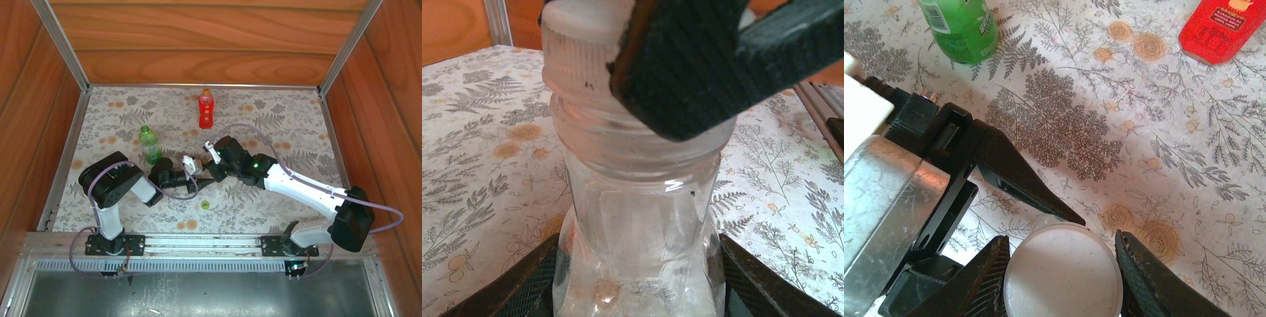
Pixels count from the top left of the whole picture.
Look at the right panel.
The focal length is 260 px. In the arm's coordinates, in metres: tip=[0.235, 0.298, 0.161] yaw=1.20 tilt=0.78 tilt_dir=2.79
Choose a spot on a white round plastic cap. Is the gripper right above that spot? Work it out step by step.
White round plastic cap: pixel (1063, 271)
Where the gripper would land: (1061, 246)
Error right in the picture ≈ 0.001 m
Error up in the picture ≈ -0.007 m
Picture right, in the arm's axes = (cos(yaw), sin(yaw)) = (cos(1.20), sin(1.20)) = (0.362, 0.932)
Picture up, in the arm's axes = (-sin(yaw), cos(yaw)) = (-0.932, 0.362)
Move = error right × picture right + error up × picture up = 0.001 × (0.362, 0.932) + (-0.007) × (-0.932, 0.362) = (0.007, -0.002) m
Target = tip + move = (0.235, 0.298) + (0.007, -0.002) = (0.242, 0.296) m
Distance to move = √(0.007² + (-0.002)²) = 0.007 m
Lined up (within 0.02 m)? 0.007 < 0.02, so yes
